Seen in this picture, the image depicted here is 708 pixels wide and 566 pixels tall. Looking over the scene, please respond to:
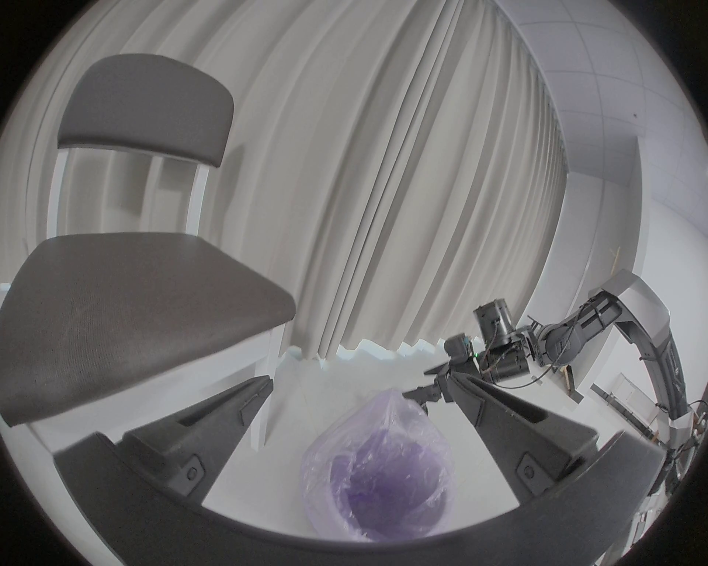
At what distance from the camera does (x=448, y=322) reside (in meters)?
1.145

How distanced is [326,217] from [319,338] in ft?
1.493

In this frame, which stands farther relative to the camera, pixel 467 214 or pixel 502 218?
pixel 502 218

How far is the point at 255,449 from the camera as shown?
1.142 feet

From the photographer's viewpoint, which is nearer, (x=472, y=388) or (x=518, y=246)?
(x=472, y=388)

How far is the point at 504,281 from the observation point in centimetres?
139.4

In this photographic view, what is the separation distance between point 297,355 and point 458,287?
983 millimetres

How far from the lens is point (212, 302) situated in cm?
16.7

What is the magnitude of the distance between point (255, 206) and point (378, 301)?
623 millimetres

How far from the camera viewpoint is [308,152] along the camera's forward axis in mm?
495

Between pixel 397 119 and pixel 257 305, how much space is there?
2.325ft

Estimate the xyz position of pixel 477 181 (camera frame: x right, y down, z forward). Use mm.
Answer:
(651, -548, 828)

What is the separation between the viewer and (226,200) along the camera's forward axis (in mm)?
468

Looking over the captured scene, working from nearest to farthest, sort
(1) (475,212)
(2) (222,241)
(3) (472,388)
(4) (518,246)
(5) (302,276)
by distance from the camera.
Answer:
(3) (472,388) → (2) (222,241) → (5) (302,276) → (1) (475,212) → (4) (518,246)

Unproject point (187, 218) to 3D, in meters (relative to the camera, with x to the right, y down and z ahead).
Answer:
(-0.406, -0.160, 0.355)

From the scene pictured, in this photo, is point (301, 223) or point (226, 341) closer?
point (226, 341)

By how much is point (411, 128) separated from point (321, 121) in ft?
1.018

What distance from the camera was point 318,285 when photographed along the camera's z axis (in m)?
0.676

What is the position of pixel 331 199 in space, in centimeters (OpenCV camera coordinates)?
(-8.0, -29.2, 61.9)

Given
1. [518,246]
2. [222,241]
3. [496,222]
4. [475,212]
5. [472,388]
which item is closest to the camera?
[472,388]

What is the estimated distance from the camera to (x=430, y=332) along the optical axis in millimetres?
1193

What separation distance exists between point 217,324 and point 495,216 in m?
1.470

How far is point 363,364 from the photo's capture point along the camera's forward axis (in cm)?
86.8
